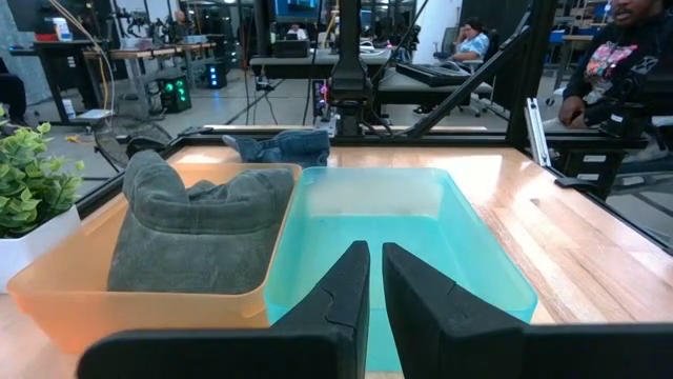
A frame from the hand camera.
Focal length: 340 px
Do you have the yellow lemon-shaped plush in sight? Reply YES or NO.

NO.

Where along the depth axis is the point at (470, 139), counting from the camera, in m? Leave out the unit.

0.775

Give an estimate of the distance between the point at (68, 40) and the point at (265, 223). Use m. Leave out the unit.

4.312

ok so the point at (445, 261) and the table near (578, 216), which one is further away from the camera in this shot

table near (578, 216)

